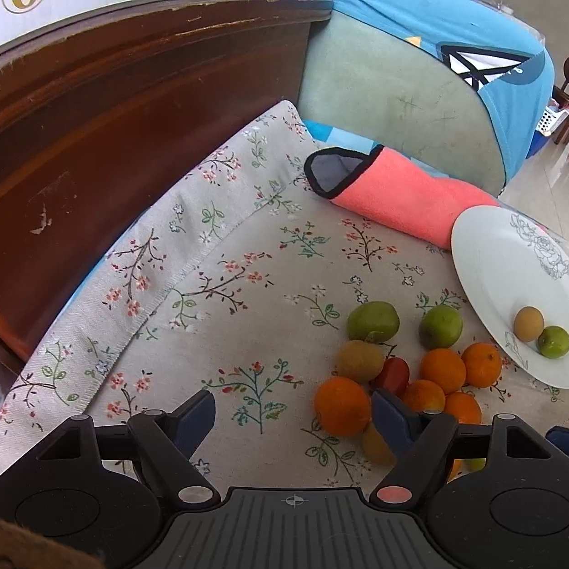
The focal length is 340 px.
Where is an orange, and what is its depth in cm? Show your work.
Pixel: (341, 405)
Edges: (341, 376), (341, 436)
Span in pixels = 436 − 376 = 60 px
True span ≈ 3.3 cm
Distance = focal length × true span ÷ span in pixels = 340 × 3.3 ÷ 60 = 18.7 cm
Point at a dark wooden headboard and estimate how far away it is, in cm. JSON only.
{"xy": [54, 142], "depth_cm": 12.9}
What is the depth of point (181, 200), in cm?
23.7
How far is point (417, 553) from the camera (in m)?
0.044
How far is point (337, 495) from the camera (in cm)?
6.0
